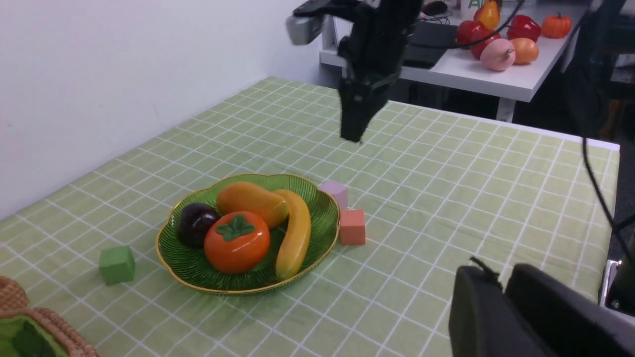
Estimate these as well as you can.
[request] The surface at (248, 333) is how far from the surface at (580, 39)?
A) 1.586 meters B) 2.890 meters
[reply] A) 1.586 meters
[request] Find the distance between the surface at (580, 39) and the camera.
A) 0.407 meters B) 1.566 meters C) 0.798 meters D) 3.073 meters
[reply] B) 1.566 meters
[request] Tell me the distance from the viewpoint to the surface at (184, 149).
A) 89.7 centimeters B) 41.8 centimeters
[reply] A) 89.7 centimeters
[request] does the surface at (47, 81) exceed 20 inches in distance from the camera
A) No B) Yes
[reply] B) Yes
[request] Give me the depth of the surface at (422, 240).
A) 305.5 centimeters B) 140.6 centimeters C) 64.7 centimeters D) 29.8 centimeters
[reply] C) 64.7 centimeters
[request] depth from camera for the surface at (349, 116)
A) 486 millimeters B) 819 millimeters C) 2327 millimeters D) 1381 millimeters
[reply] A) 486 millimeters
